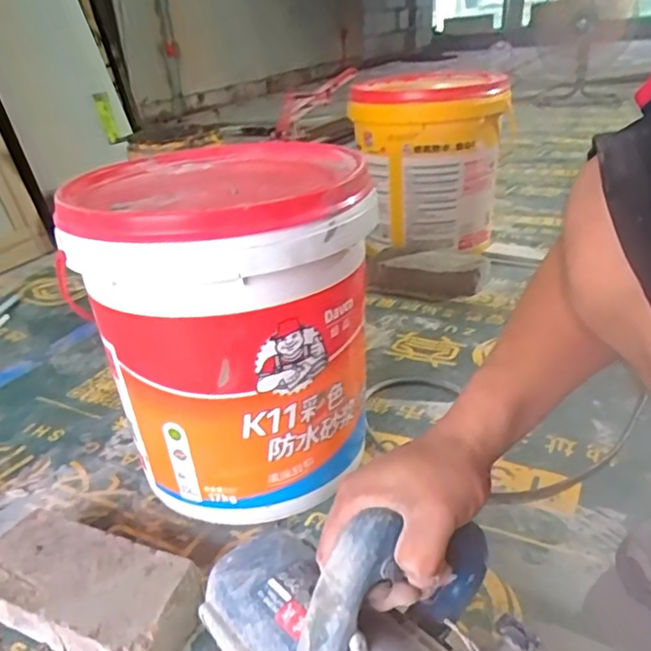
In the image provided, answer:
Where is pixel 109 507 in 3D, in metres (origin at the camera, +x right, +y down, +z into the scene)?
(-0.246, 0.208, 0.681)

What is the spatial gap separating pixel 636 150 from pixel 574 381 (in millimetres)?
178

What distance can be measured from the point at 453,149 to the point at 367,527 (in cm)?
100.0

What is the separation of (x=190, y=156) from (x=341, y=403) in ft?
1.150

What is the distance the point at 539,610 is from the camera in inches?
20.95

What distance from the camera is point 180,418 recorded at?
23.31 inches

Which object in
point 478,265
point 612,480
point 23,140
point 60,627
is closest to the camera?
point 60,627

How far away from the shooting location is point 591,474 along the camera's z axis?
0.692 metres

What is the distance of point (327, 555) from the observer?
0.353 m

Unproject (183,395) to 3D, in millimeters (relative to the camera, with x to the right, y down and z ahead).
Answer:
(-135, 67, 575)

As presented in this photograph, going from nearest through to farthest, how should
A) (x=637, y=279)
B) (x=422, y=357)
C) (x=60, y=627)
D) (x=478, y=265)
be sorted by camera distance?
1. (x=637, y=279)
2. (x=60, y=627)
3. (x=422, y=357)
4. (x=478, y=265)

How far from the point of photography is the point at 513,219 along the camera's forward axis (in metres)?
1.571

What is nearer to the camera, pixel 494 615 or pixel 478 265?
pixel 494 615

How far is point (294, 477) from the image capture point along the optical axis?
0.635m

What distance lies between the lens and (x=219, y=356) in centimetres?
55.3

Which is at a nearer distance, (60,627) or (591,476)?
(60,627)

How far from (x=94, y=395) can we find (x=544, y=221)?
3.715 ft

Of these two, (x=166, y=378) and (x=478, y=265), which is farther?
(x=478, y=265)

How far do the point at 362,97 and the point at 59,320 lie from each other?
0.722 m

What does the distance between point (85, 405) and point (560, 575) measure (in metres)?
0.670

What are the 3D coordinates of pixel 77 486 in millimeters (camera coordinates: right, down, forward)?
(-297, 194, 718)

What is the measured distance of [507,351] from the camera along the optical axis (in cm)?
41.8

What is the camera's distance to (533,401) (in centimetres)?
40.2
